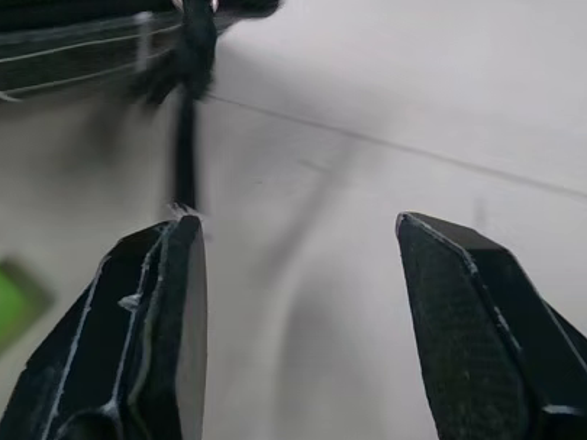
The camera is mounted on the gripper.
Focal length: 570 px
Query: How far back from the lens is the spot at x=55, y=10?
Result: It's 94 millimeters away.
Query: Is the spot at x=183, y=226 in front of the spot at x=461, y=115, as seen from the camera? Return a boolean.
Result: True
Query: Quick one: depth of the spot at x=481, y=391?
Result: It's roughly 72 millimeters from the lens.
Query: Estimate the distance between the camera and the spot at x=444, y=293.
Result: It's 84 millimeters away.
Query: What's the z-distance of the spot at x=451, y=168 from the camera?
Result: Estimated at 196 millimeters.
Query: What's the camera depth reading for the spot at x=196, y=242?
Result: I'd say 85 millimeters.
